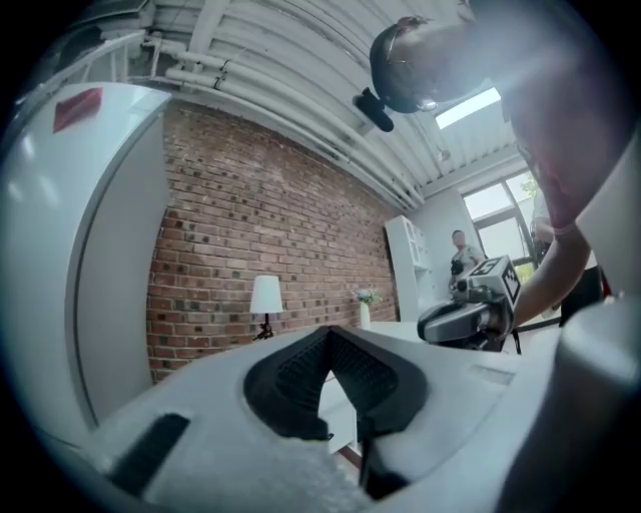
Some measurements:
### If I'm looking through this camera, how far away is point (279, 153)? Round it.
around 1.1 m

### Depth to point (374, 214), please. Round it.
around 1.9 m

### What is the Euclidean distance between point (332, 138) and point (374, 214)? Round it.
around 1.0 m

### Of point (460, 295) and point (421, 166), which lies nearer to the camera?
point (460, 295)

